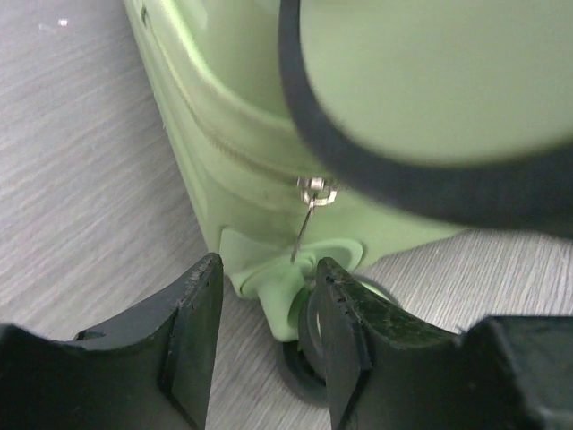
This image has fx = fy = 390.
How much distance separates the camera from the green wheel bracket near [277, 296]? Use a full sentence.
Measured from the camera, the green wheel bracket near [277, 296] is 18.8cm away.

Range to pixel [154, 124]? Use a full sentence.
The distance between the camera and pixel [154, 124] comes out to 29.3cm.

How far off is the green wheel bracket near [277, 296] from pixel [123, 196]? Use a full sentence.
In the real scene, pixel [123, 196] and the green wheel bracket near [277, 296] are separated by 13.1cm, point to point.

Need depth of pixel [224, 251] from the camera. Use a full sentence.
The z-distance from the camera to pixel [224, 251] is 17.9cm.

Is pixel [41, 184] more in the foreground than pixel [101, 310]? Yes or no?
no

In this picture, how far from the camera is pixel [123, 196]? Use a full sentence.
Pixel [123, 196] appears at a camera distance of 25.0cm.

